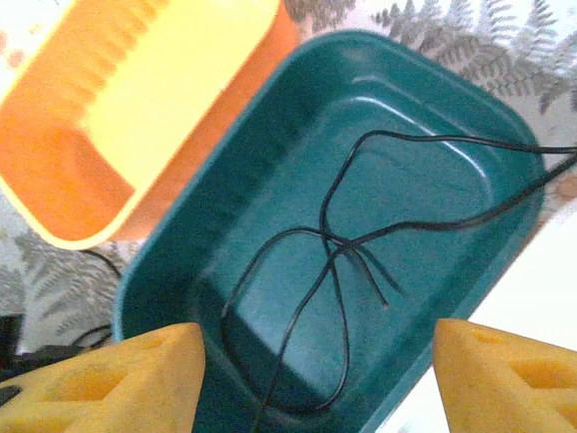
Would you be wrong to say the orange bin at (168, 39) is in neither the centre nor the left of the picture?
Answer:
Yes.
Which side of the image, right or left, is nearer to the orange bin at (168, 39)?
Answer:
Left.
